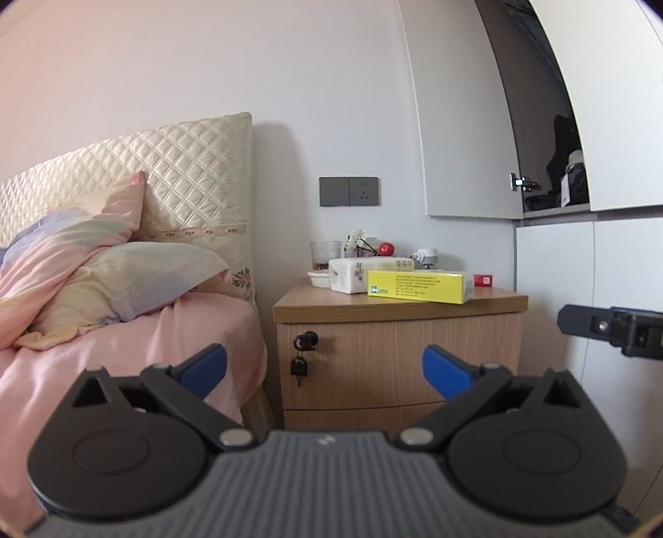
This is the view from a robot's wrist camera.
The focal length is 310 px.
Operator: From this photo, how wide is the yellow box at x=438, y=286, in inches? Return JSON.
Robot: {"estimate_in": 1.7}
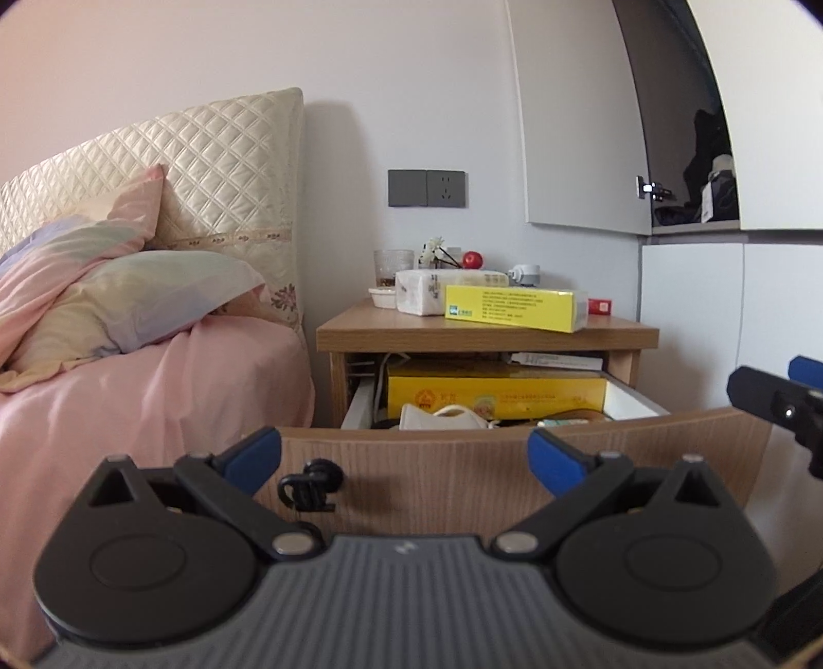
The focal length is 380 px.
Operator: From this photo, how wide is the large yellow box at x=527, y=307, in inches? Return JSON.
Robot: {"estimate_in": 1.6}
